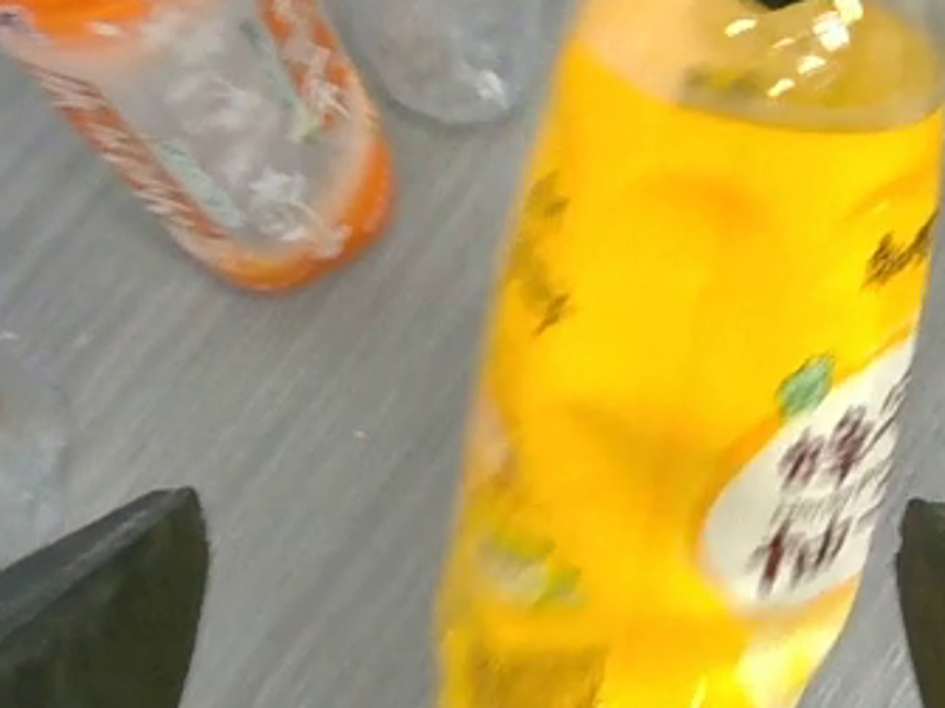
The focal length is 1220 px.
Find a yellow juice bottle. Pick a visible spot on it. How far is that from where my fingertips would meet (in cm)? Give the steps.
Where the fingertips would meet: at (543, 526), depth: about 14.9 cm
Yellow juice bottle: at (686, 430), depth: about 16.5 cm
Forward = object depth - fingertip depth = 16.5 - 14.9 = 1.6 cm
Right of the fingertips: about 1.9 cm
Down from the fingertips: about -1.1 cm
Straight-line distance = sqrt(forward^2 + right^2 + down^2) = sqrt(1.6^2 + 1.9^2 + (-1.1)^2) = 2.7 cm
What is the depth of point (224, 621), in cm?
35.3
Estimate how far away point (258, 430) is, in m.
0.370
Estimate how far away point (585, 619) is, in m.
0.192
